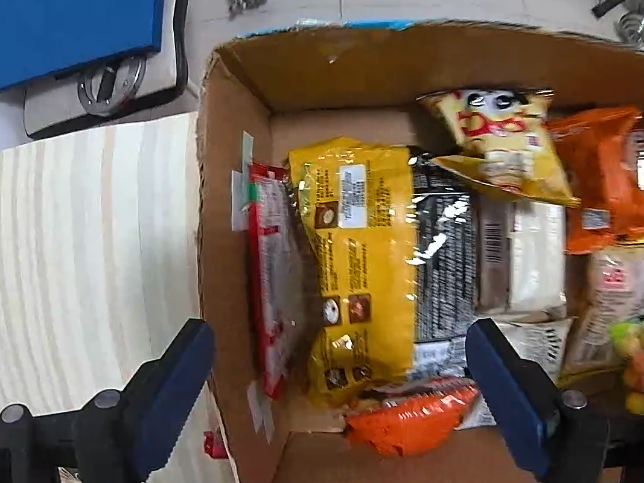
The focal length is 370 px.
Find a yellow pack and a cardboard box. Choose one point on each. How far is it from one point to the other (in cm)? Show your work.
Yellow pack: at (353, 188), depth ≈ 21.5 cm
Cardboard box: at (290, 89), depth ≈ 20.2 cm
Gap in the image plane ≈ 6.6 cm
Depth gap = 21.5 - 20.2 = 1.3 cm
Total distance = √(gap in the image plane² + depth gap²) = √(6.6² + 1.3²) = 6.7 cm
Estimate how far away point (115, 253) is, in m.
0.256
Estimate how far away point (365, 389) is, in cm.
20.0
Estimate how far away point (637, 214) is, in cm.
19.2
